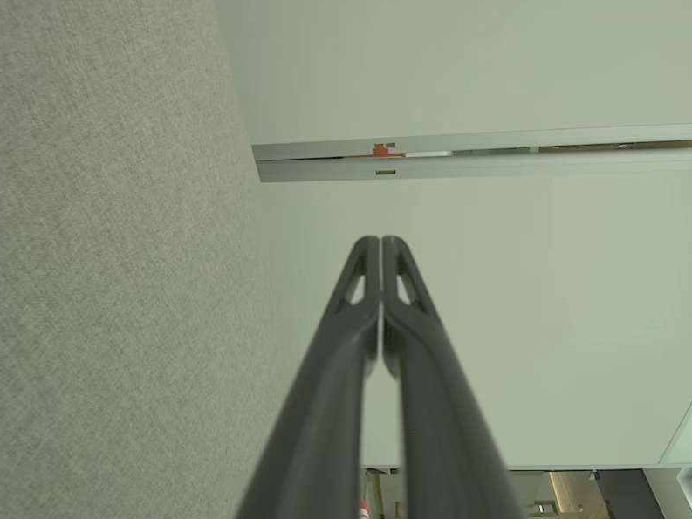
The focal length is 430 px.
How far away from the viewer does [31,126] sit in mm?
169

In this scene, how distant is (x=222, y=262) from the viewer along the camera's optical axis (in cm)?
33.7

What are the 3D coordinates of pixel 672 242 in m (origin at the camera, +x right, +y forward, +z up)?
(0.614, 0.764, 0.030)

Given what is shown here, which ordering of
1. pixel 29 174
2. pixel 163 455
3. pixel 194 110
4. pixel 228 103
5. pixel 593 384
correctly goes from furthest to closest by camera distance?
pixel 593 384
pixel 228 103
pixel 194 110
pixel 163 455
pixel 29 174

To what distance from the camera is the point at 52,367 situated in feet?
0.599

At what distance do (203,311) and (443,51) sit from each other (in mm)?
529

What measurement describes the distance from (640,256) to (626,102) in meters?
0.316

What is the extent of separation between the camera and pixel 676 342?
35.64 inches

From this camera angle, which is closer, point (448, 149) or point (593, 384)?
point (448, 149)

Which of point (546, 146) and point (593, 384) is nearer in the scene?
point (546, 146)

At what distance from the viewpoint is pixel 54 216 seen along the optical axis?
0.181 m

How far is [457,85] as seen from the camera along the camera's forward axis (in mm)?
644

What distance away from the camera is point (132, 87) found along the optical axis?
22.8 cm

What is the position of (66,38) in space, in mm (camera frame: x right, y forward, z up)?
(-124, 185, 98)

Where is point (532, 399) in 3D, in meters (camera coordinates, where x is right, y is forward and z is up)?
(0.462, 1.054, -0.343)

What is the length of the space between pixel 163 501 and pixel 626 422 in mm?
1197

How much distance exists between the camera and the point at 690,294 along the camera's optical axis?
82.7cm

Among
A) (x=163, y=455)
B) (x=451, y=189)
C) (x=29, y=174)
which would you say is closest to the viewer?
(x=29, y=174)

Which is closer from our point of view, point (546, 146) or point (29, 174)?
point (29, 174)

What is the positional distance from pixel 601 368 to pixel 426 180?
0.637 m

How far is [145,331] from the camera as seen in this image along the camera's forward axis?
241 mm

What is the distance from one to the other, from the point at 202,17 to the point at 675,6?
647mm

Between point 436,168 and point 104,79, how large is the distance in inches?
23.45
